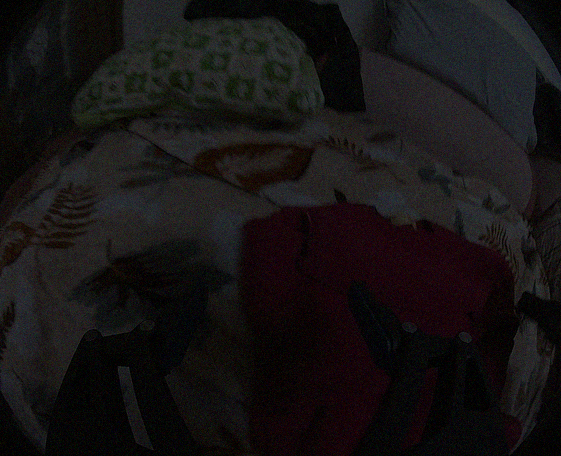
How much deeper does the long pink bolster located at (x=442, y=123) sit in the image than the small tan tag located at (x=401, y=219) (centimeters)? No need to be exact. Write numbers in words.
Eight centimetres.
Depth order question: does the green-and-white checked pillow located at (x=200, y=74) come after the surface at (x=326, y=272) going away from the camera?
Yes.
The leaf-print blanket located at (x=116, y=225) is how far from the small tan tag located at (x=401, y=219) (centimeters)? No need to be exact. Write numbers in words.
Thirty-four centimetres.
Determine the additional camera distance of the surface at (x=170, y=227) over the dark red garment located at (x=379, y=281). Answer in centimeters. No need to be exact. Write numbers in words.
Four centimetres.
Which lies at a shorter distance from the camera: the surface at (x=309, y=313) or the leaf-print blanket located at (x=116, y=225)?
The surface at (x=309, y=313).
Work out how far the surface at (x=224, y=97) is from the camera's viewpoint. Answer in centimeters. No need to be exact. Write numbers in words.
Twenty-seven centimetres.
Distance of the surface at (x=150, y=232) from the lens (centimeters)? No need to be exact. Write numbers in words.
Twenty centimetres.
